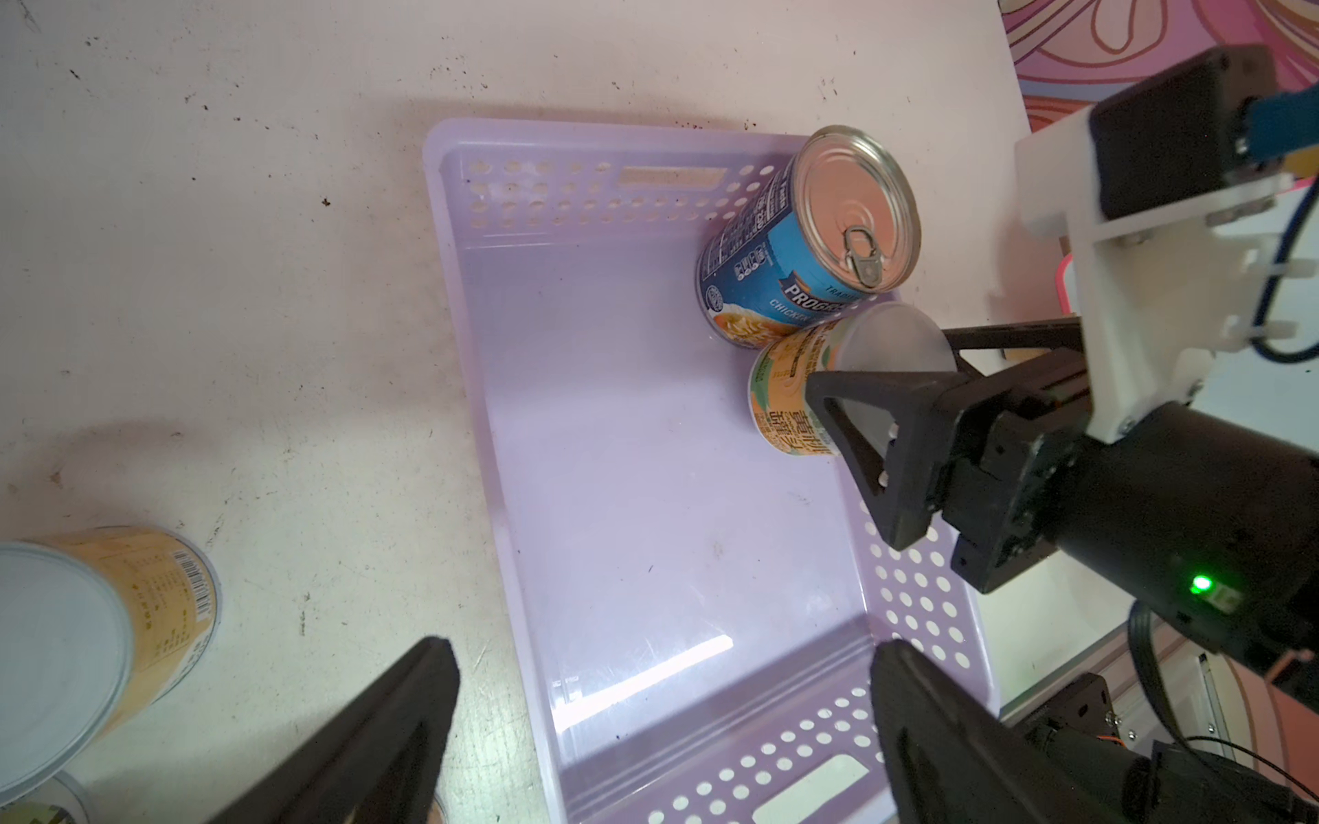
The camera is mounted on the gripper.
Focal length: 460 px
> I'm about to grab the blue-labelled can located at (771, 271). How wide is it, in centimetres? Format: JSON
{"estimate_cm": 7.6}
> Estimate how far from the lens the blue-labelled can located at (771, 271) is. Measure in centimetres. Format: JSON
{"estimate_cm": 25.3}
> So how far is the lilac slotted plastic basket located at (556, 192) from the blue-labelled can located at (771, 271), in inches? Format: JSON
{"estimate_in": 4.8}
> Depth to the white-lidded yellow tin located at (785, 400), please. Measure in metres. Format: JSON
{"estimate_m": 0.271}
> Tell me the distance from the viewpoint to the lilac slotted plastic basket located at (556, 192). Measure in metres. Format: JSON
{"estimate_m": 0.239}
